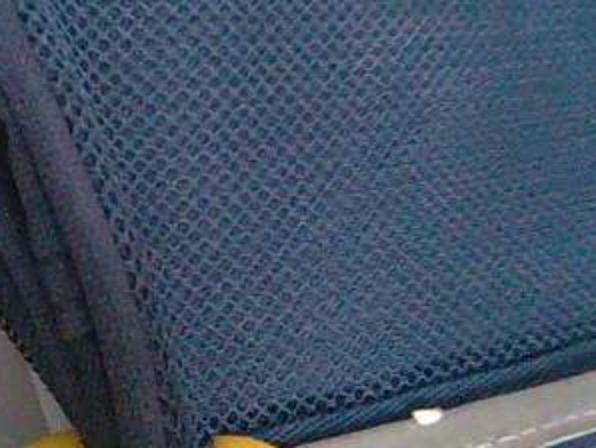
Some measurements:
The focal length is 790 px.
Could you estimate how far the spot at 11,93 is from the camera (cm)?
7.9
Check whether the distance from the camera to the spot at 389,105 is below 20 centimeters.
Yep
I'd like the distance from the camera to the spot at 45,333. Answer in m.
0.083
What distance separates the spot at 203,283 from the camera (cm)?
9.6
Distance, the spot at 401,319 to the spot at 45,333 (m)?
0.054
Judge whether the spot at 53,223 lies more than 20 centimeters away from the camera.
Nope
